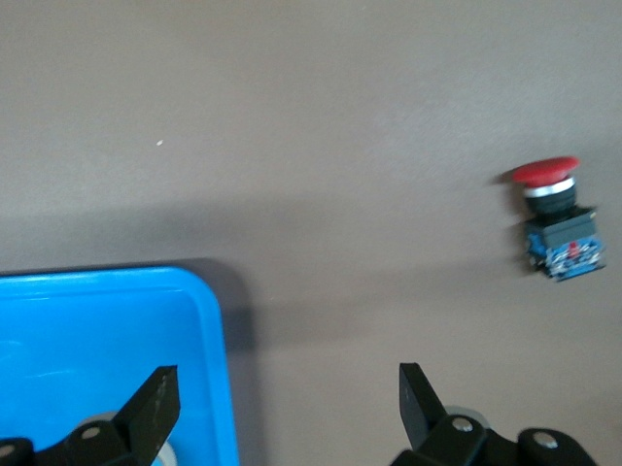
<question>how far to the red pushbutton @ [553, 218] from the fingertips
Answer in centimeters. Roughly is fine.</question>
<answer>20 cm</answer>
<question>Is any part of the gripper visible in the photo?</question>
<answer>Yes, dark parts of the gripper show along the bottom edge.</answer>
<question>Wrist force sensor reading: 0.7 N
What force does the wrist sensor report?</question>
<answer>The wrist sensor reports a force of 0.7 N.</answer>
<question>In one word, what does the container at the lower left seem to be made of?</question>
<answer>Plastic</answer>
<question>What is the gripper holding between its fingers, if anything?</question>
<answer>Nothing visible</answer>
